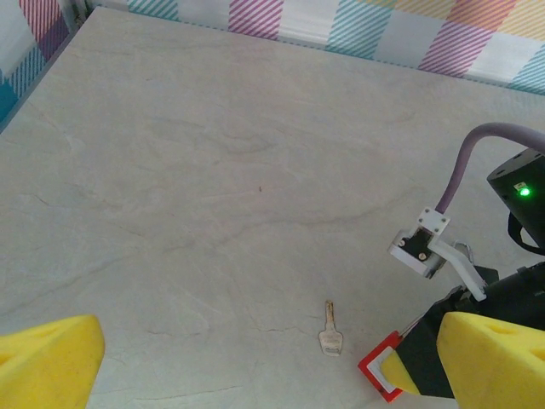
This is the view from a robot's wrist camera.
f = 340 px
Suppose two copies of the padlock slid sideways at the same speed in opposite directions. Which way, right or left, is the one that exits the photo first going?
Answer:
Right.
If this photo were flipped horizontally, would the padlock appear on the right or left side of the gripper?
Answer:
Left.
Measuring the key near (331,336)'s sideways offset from the gripper along the camera's left-to-right axis, is it positive or negative?
Answer:
Positive.
